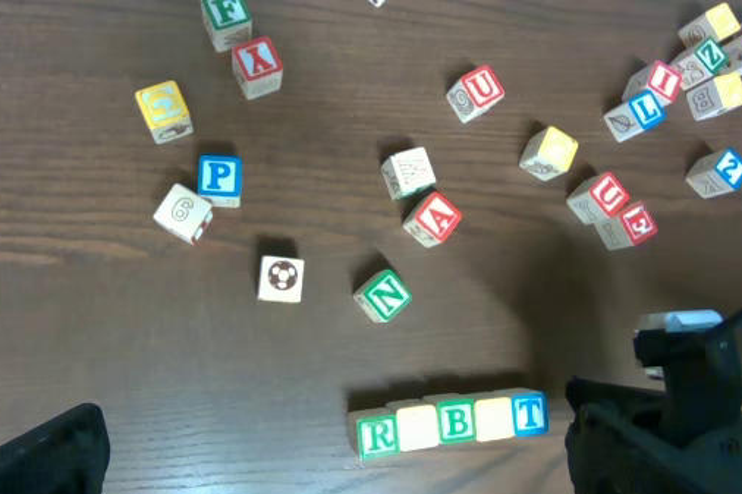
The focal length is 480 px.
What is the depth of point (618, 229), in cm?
40.6
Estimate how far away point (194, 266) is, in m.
0.359
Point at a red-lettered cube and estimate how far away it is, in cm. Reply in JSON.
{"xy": [436, 217], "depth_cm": 36.8}
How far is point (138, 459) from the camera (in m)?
0.335
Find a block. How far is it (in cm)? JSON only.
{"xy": [162, 104], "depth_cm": 33.9}
